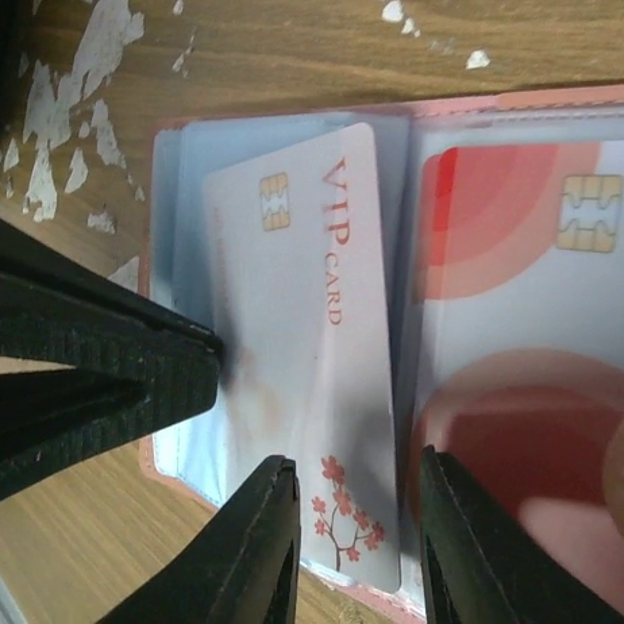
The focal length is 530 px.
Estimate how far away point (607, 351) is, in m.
0.074
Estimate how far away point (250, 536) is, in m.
0.066
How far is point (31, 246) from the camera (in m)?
0.115
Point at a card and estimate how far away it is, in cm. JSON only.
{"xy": [299, 314], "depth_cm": 10.6}
